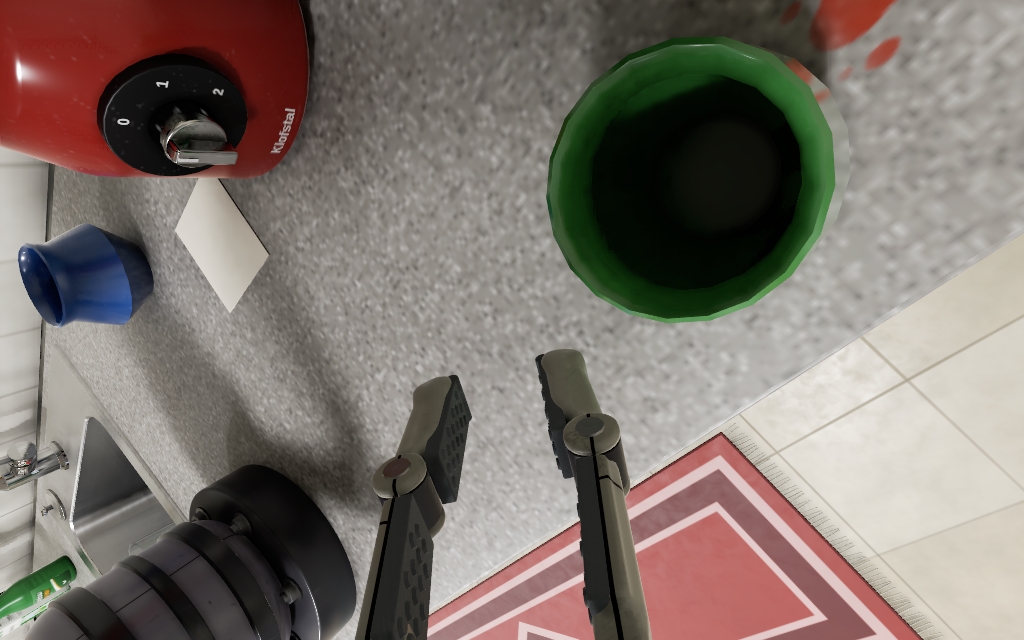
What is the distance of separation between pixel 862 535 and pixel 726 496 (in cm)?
28.8

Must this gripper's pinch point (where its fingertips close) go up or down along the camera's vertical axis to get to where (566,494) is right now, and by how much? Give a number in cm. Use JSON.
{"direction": "down", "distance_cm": 8.9}

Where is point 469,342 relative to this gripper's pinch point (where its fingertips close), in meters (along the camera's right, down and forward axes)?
(-0.026, -0.011, 0.193)

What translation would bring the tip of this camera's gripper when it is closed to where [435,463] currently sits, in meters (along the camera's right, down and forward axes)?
(-0.015, 0.006, -0.018)

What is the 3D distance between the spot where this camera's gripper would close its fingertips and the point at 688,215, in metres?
0.152

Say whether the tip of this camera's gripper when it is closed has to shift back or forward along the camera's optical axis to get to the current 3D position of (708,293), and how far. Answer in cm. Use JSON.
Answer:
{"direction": "forward", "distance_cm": 2.8}

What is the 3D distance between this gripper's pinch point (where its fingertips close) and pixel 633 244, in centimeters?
12.4

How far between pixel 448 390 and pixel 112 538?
4.024 feet

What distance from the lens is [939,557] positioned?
1.038 metres

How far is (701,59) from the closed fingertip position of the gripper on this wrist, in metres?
0.111

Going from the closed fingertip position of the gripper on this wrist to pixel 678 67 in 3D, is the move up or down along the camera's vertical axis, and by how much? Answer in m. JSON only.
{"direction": "up", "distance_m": 0.099}

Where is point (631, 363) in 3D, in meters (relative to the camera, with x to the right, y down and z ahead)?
(0.066, 0.024, 0.268)

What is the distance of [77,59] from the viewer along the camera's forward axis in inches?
8.67

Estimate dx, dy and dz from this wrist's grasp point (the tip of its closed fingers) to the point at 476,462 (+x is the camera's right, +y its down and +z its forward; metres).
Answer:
(-0.023, 0.077, 0.222)

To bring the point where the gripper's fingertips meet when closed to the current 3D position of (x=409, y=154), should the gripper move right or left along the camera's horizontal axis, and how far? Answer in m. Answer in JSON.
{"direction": "left", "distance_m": 0.061}

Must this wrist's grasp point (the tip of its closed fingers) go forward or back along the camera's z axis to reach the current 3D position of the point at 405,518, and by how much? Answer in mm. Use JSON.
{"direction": "back", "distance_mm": 36}

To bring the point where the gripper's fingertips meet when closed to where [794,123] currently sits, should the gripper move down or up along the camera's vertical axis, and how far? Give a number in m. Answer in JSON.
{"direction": "up", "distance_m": 0.079}

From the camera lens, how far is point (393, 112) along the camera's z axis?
0.296 meters

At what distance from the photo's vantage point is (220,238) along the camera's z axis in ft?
1.375

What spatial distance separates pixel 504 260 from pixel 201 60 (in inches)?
7.51
